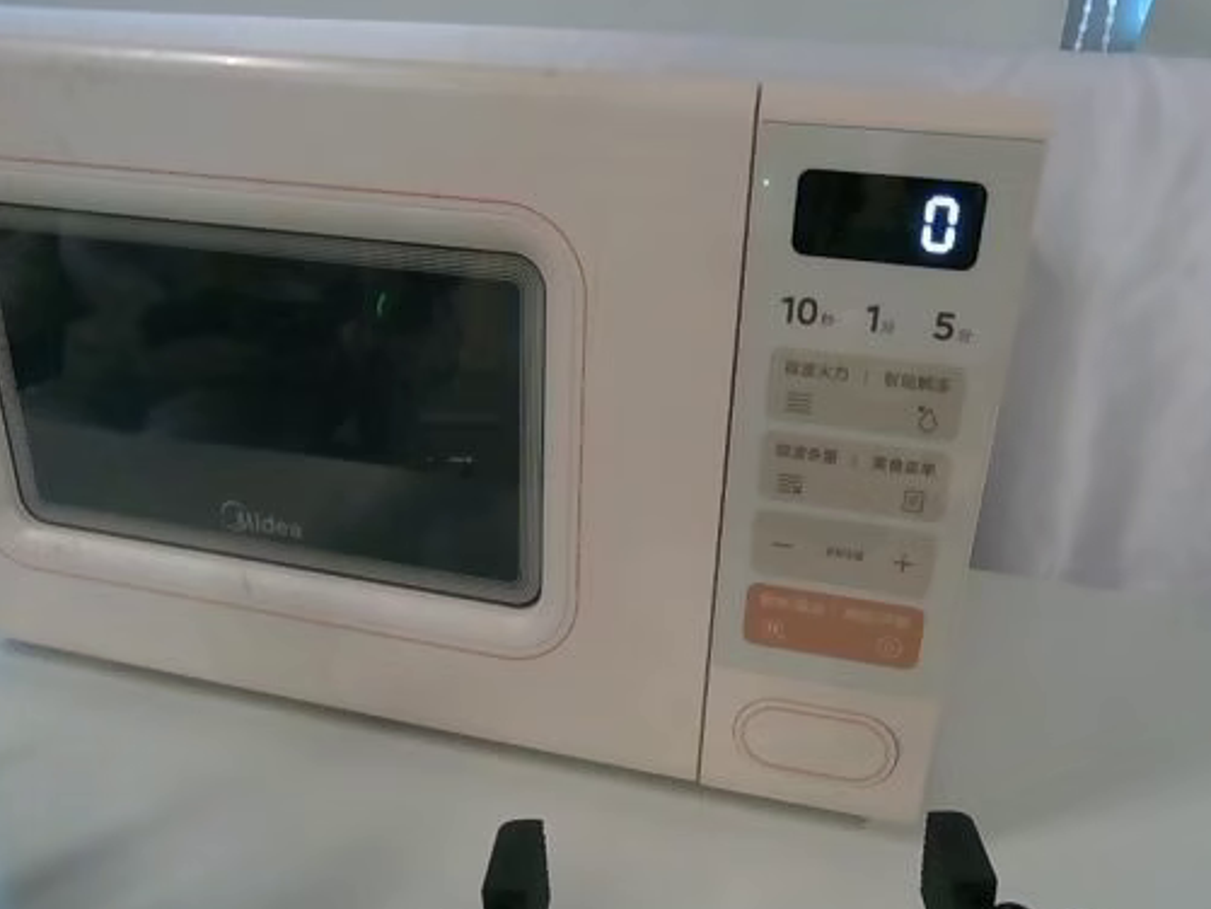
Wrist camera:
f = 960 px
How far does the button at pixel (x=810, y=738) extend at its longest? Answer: 0.058 metres
